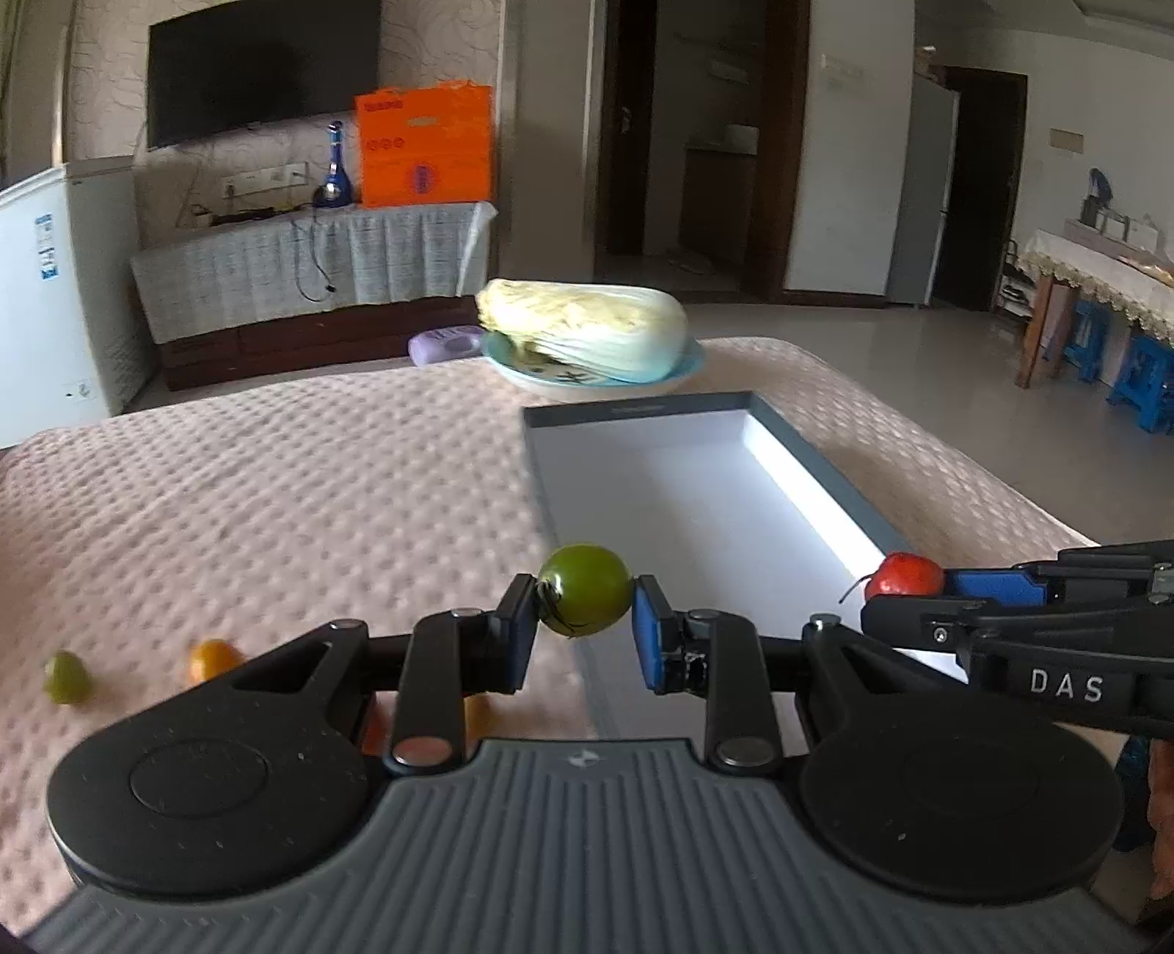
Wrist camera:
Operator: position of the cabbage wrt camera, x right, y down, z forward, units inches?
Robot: (0.1, -4.2, 18.4)
